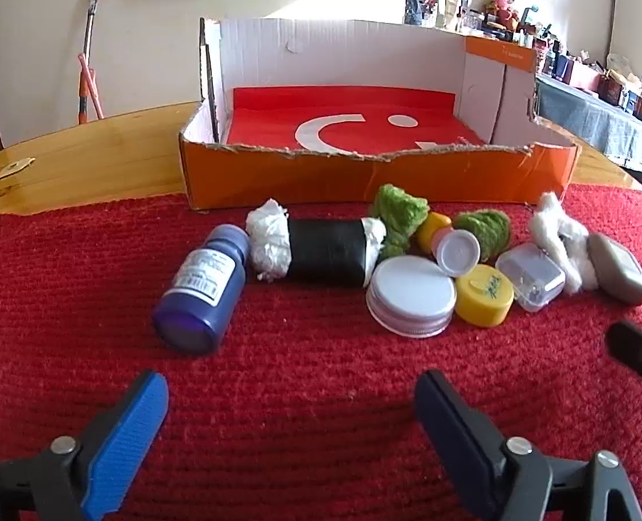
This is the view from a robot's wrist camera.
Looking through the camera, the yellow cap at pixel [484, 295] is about 14.1 centimeters away.
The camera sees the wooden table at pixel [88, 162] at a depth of 27.7 centimeters.
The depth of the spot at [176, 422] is 10.3 centimeters.
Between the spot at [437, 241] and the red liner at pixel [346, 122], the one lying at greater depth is the red liner at pixel [346, 122].
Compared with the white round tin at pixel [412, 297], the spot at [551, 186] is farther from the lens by 7.7 centimeters.
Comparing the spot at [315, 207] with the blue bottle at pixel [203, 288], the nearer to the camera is the blue bottle at pixel [203, 288].
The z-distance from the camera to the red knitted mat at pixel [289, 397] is 11.4 centimeters.
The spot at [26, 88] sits 91.1 centimeters from the camera.
